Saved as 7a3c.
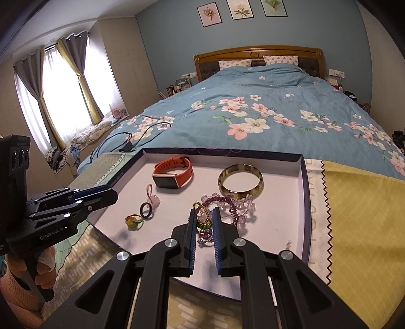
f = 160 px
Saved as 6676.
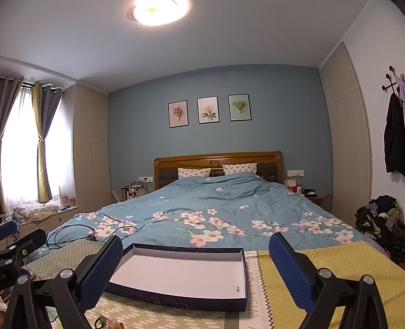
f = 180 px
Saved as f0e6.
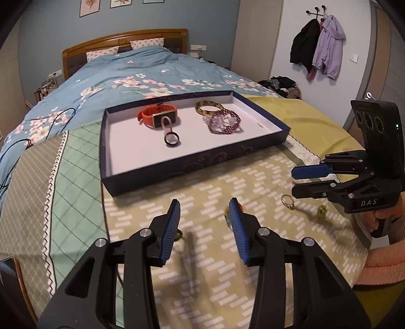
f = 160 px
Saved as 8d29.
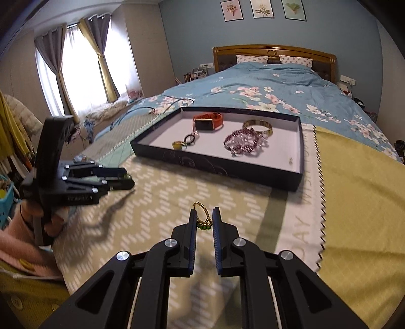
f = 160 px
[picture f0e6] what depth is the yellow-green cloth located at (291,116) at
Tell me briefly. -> Its depth is about 362 mm.
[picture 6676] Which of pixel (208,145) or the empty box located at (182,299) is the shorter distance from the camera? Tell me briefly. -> The empty box located at (182,299) is closer.
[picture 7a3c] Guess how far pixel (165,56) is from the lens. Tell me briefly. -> Close to 2012 mm.
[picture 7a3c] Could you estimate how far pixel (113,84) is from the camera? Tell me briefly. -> It's 1804 mm away.
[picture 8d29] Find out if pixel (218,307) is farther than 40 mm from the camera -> yes
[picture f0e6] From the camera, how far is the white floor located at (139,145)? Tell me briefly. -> 215 mm from the camera.
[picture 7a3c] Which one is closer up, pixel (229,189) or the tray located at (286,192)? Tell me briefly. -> The tray located at (286,192), by the look of it.
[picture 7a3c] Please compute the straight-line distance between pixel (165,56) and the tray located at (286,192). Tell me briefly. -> Approximately 2833 mm.
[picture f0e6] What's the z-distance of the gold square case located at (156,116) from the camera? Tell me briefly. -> Around 236 mm.
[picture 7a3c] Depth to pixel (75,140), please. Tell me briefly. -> Around 1587 mm.
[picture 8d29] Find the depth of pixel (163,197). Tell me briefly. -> 199 mm.
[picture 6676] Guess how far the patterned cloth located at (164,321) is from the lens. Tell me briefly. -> The camera is 194 mm from the patterned cloth located at (164,321).
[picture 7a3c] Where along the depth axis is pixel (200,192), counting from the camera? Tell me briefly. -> Roughly 213 mm.
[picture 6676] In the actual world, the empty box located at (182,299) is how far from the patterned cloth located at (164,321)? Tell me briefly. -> Estimated: 49 mm.
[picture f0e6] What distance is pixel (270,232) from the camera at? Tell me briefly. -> The depth is 74 mm.
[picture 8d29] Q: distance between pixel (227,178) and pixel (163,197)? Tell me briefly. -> About 89 mm.
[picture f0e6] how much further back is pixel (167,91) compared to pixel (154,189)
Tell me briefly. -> Depth difference is 393 mm.
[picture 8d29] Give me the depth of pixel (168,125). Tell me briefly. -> Somewhere near 359 mm.
